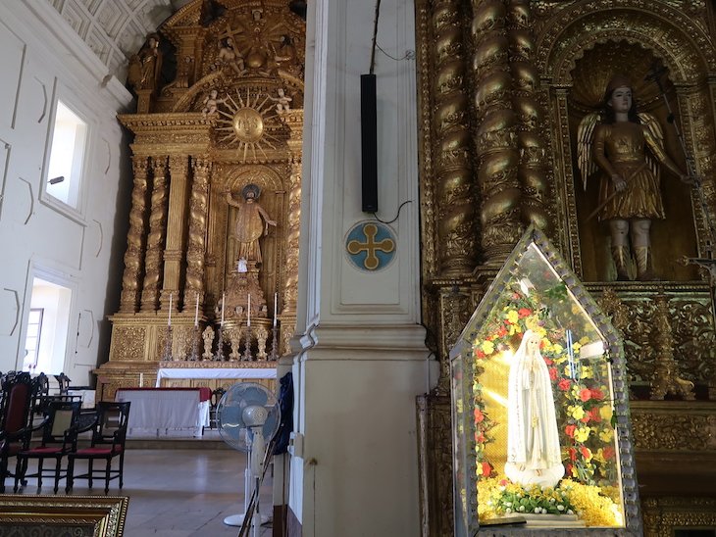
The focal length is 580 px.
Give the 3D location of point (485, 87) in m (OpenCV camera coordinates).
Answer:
(0.89, -1.27, 4.09)

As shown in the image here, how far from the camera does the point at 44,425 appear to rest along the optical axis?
6062mm

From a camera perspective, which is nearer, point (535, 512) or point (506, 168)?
point (535, 512)

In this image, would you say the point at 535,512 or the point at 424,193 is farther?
the point at 424,193

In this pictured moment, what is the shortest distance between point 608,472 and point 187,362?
967 centimetres

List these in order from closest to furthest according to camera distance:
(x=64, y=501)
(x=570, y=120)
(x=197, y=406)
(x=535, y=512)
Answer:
(x=64, y=501) → (x=535, y=512) → (x=570, y=120) → (x=197, y=406)

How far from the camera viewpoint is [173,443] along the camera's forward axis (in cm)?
916

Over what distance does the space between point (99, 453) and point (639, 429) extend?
4.81m

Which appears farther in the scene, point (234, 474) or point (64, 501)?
point (234, 474)

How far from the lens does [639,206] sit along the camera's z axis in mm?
4332

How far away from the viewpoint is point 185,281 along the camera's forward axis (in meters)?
12.4

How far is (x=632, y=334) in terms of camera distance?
13.2 ft

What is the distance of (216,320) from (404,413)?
30.7ft

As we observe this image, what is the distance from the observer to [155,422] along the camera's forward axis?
9.36m

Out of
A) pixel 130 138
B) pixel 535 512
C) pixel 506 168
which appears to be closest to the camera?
pixel 535 512

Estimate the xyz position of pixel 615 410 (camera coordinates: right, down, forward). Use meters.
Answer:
(1.13, 0.62, 2.56)

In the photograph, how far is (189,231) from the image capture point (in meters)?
12.4

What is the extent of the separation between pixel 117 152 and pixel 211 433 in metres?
6.54

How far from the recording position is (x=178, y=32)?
1369cm

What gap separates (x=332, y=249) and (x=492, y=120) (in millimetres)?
1405

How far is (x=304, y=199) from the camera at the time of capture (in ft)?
16.4

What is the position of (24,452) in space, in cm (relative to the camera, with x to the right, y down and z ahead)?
(-331, 182, 577)

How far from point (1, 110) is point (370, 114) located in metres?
7.59
